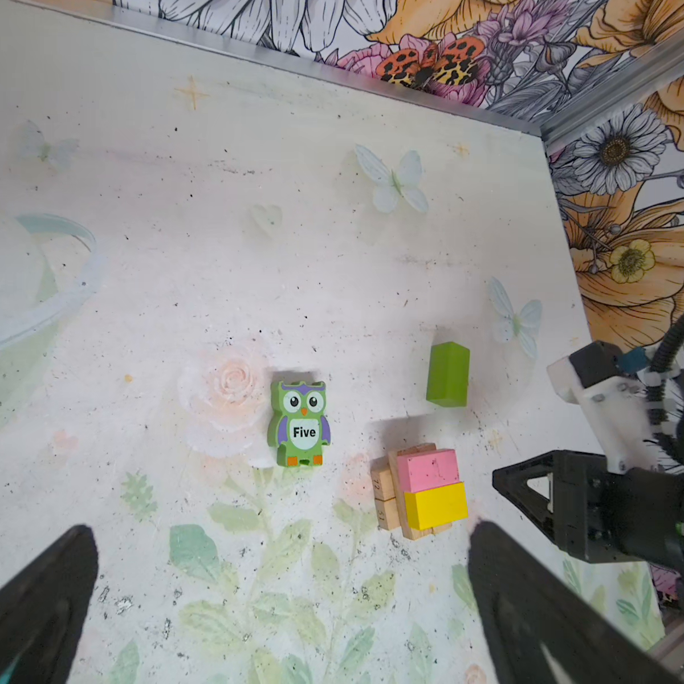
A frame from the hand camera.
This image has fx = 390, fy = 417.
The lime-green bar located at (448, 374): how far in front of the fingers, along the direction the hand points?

0.283 m

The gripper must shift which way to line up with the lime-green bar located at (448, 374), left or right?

right

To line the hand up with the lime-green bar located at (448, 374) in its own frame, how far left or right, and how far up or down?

0.178 m right, then 0.137 m down

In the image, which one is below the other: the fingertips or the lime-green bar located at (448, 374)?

the fingertips

